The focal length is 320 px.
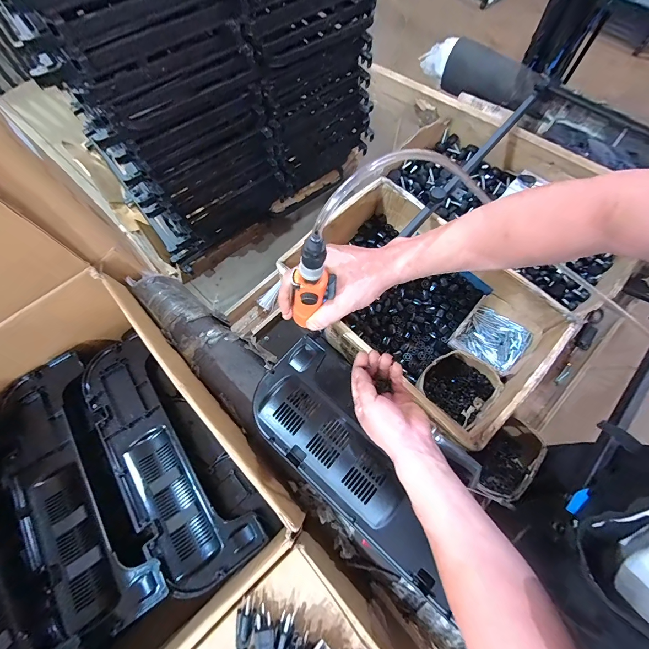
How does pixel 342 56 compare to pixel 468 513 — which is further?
pixel 342 56

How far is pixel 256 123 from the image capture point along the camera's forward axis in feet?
4.13

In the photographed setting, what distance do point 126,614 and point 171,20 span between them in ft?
4.31

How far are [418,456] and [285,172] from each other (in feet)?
4.33

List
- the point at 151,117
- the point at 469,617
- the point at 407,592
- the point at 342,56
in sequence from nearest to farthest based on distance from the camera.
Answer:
1. the point at 469,617
2. the point at 407,592
3. the point at 151,117
4. the point at 342,56

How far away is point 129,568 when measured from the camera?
20.09 inches

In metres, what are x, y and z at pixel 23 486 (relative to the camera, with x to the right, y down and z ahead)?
(-0.527, 0.284, 0.565)

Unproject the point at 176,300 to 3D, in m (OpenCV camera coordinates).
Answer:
(-0.295, -0.048, 0.644)

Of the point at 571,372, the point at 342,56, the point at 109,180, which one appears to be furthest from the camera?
the point at 109,180

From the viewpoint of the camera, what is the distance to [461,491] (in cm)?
39.0

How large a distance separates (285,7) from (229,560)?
185.2 centimetres

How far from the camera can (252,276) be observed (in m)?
1.76

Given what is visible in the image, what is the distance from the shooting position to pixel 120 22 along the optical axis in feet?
2.69

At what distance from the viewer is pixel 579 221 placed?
32.9cm

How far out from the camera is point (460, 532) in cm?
35.5

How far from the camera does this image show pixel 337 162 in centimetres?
182.4

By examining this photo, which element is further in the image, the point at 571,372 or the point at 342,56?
the point at 342,56

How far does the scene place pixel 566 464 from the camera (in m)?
0.61

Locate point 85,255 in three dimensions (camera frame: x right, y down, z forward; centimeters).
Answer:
(-42.9, -12.4, 57.9)

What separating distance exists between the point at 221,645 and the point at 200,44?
1.34 m

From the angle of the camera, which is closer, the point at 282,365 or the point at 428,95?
the point at 282,365

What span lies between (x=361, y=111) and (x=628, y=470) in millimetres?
1630

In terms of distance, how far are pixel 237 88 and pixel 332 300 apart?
1.08 m
